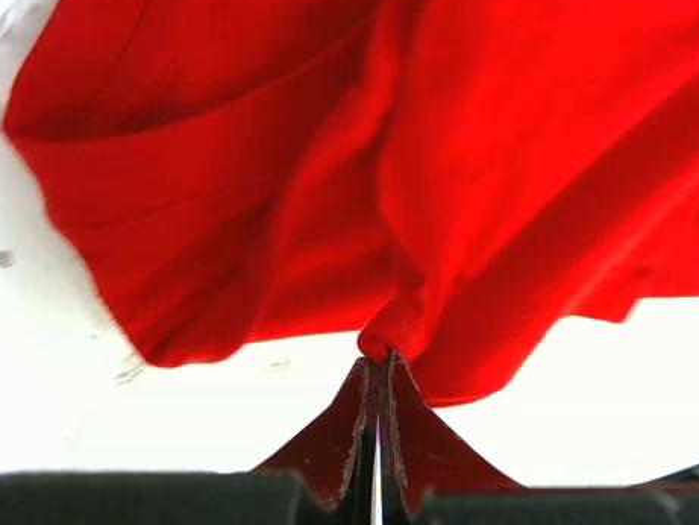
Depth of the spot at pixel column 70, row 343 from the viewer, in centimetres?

About 16.7 centimetres.

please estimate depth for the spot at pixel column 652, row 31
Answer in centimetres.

Maybe 18.4 centimetres.

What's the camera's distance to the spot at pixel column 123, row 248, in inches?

6.0 inches.

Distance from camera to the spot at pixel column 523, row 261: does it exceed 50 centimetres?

nope

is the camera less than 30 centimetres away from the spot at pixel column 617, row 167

yep

